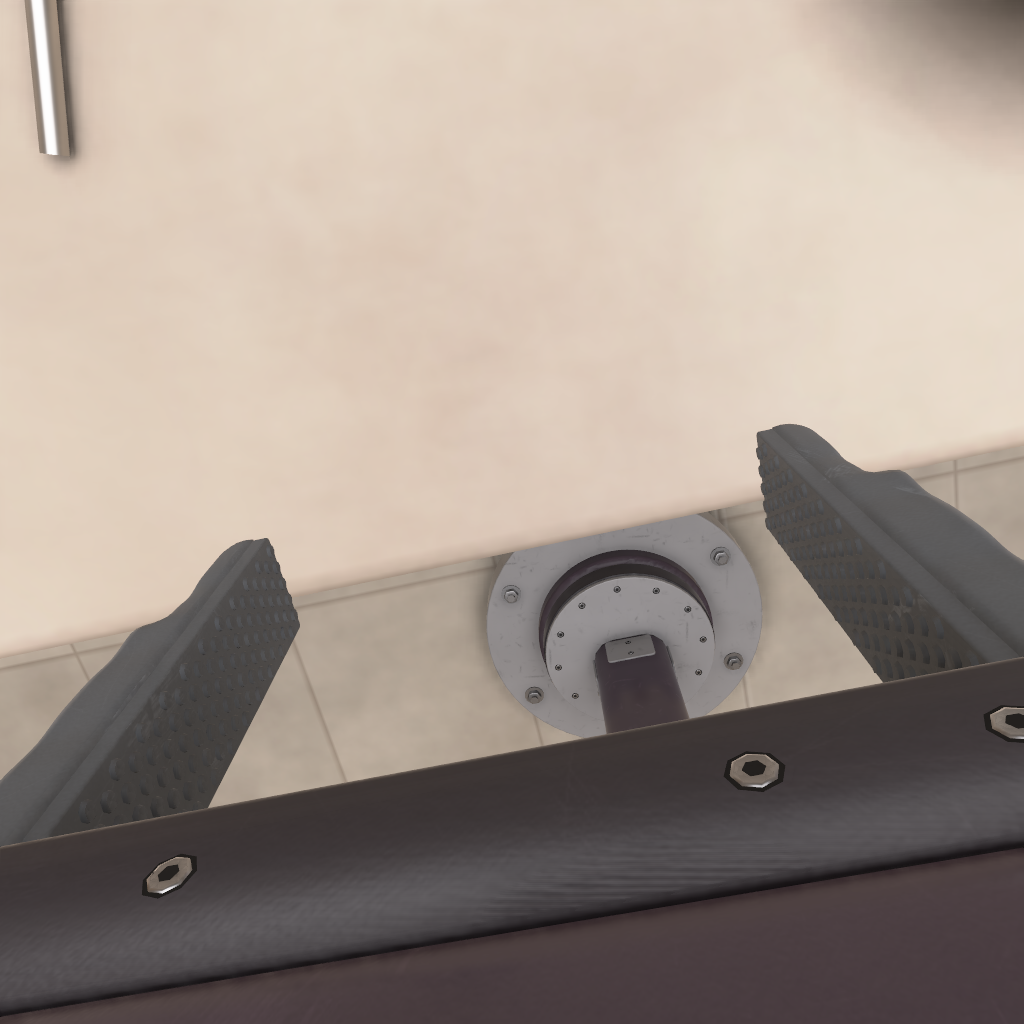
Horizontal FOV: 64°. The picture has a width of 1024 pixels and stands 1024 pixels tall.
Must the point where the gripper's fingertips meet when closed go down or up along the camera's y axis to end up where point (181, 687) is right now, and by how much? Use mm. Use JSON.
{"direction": "down", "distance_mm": 25}

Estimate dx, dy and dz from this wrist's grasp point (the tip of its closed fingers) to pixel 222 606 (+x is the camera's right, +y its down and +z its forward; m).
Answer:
(-0.057, 0.013, -0.029)

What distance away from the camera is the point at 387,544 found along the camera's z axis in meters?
0.286

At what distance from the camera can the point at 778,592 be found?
1.092m

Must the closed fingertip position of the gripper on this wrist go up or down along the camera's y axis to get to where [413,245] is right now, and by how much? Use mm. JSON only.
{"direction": "up", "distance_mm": 87}

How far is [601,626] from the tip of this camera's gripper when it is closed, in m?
0.821

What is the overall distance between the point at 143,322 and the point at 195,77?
0.243 feet

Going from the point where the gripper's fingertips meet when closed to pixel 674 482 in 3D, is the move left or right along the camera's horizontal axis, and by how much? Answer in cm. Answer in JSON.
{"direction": "right", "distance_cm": 5.4}

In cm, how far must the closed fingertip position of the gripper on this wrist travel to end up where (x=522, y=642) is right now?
90.0

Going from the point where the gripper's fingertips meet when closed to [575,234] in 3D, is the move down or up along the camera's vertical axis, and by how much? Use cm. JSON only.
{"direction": "up", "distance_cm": 8.9}

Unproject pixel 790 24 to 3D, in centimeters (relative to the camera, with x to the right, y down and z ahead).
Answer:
(7.8, -13.6, 22.7)

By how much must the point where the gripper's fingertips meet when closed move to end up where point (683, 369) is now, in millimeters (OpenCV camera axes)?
(54, -51, 77)

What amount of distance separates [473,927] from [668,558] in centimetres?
98.8

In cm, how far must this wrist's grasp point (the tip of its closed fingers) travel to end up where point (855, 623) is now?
7.8

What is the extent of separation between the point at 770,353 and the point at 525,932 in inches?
9.20

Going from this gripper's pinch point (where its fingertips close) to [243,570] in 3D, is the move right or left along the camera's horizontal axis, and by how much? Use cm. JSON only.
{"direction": "left", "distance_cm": 5.7}

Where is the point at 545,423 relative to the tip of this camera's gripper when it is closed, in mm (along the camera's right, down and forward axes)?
(10, -34, 84)

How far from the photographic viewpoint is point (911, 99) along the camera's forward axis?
23.4 centimetres

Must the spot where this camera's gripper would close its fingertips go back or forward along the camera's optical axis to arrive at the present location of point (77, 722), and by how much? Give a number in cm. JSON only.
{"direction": "back", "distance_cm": 6.3}

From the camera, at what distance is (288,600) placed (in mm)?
188
